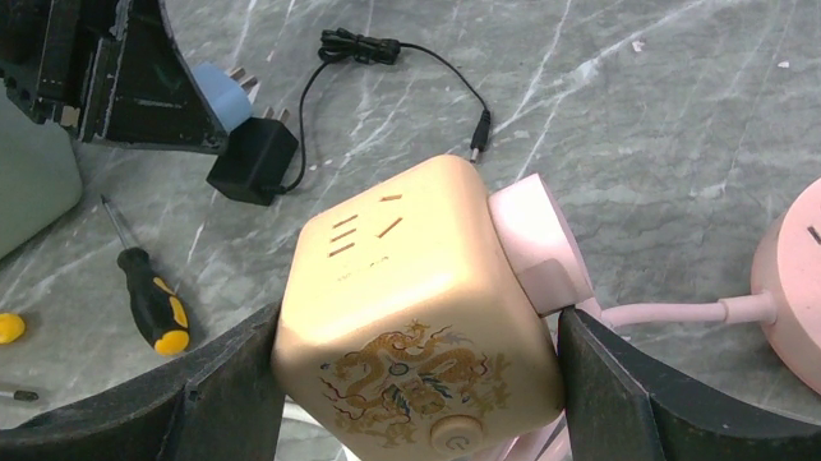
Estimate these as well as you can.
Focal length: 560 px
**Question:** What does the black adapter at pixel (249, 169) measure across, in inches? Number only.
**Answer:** 1.5

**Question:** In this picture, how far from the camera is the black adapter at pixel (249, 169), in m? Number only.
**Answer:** 0.327

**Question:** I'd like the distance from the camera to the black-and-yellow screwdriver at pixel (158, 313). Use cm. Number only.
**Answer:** 30.6

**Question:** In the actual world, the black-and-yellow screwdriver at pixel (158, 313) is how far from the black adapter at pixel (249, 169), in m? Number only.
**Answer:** 0.096

